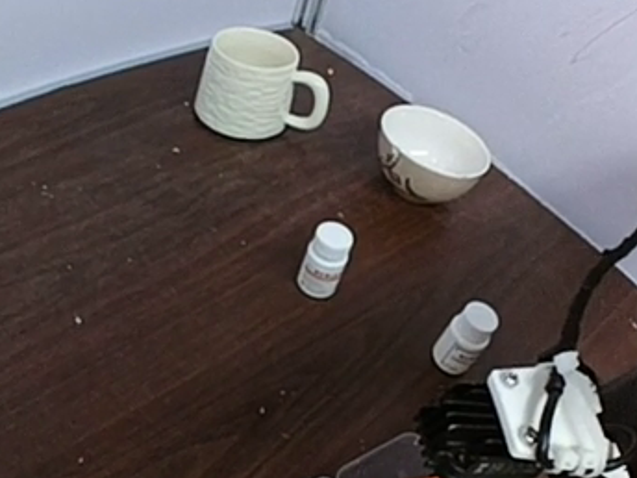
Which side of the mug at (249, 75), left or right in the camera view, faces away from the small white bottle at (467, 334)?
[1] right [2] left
2
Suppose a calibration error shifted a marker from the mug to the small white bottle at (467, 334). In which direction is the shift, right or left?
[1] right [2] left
1
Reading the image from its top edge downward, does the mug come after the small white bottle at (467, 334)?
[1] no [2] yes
1
